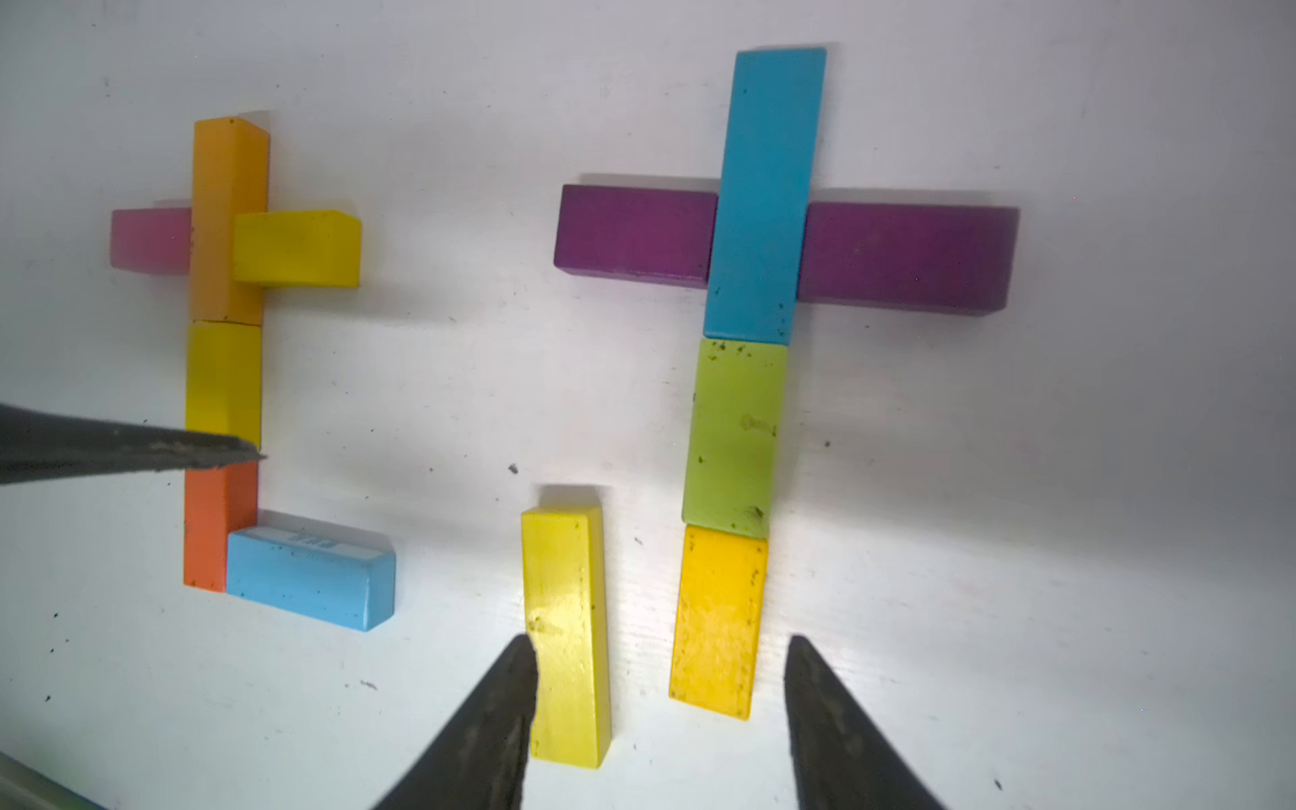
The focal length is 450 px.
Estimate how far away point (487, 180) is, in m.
0.194
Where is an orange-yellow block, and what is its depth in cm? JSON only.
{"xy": [231, 144], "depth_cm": 21.3}
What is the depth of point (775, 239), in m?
0.151
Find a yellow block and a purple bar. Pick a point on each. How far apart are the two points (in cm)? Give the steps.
Yellow block: pixel (560, 532), depth ≈ 17.3 cm
Purple bar: pixel (636, 234), depth ≈ 16.3 cm
Gap across the image ≈ 10.7 cm
Depth gap = 17.3 − 16.3 = 1.0 cm
Straight-line distance = √(gap across the image² + depth gap²) = √(10.7² + 1.0²) = 10.7 cm
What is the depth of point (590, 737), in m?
0.172
